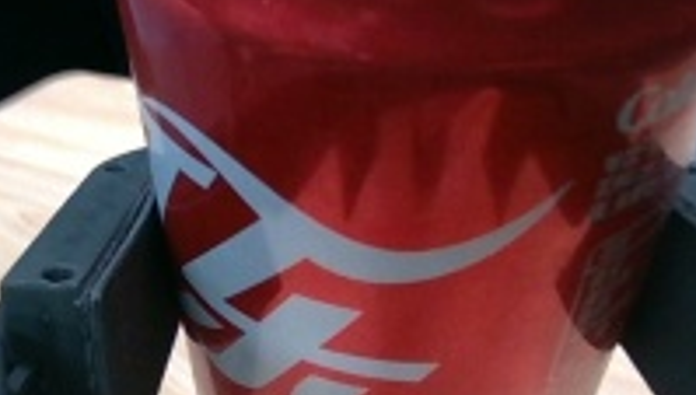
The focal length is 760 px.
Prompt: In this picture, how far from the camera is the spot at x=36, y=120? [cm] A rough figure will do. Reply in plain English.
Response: The camera sees the spot at x=36, y=120 at a depth of 59 centimeters.

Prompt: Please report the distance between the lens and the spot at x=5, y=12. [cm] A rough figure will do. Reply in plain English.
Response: Measured from the camera, the spot at x=5, y=12 is 149 centimeters away.

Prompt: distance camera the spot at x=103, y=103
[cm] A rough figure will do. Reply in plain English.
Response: The spot at x=103, y=103 sits 61 centimeters from the camera.

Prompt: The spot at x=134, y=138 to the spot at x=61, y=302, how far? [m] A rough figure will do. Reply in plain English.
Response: The estimated distance from the spot at x=61, y=302 to the spot at x=134, y=138 is 0.50 meters.

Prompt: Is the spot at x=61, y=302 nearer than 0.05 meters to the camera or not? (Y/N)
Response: N

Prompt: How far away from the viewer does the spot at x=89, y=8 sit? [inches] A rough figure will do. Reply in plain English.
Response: The range from the camera to the spot at x=89, y=8 is 66 inches.

